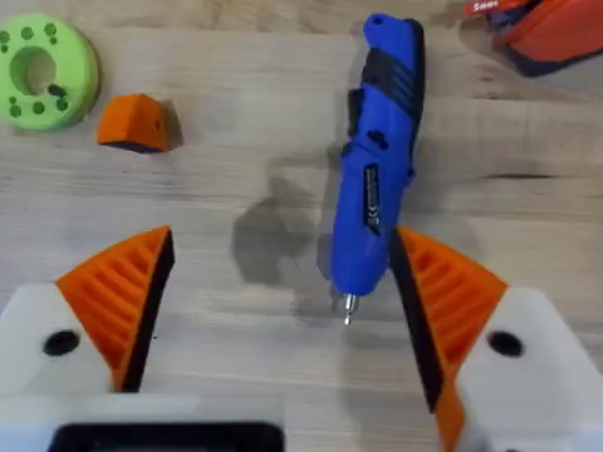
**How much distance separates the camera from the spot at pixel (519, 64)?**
0.358m

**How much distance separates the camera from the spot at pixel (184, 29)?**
0.359m

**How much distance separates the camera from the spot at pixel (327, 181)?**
0.369m

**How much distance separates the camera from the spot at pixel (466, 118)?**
0.363m

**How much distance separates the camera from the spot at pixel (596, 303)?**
0.375m

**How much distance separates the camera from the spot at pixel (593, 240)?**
0.371m

